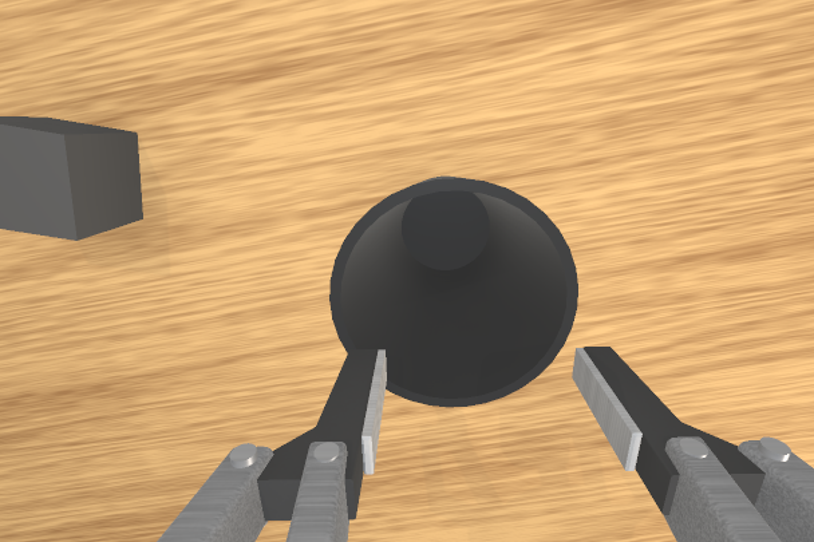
the cube at pixel (67, 177) forward offset from the jaw tips along the approach axis = 5.5 cm
the point at (27, 32) forward offset from the jaw tips along the approach axis = 9.5 cm
the cup at pixel (455, 291) forward offset from the jaw tips along the approach axis = 6.4 cm
the point at (777, 91) forward offset from the jaw tips along the approach axis = 8.7 cm
the cube at pixel (67, 177) in-plane TCP correction = Left: 14.4 cm and up: 4.5 cm
lateral move to align with the cup at pixel (455, 291) = Left: 0.2 cm
sideways and up-down TCP shift to the point at (27, 32) = Left: 17.7 cm and up: 9.7 cm
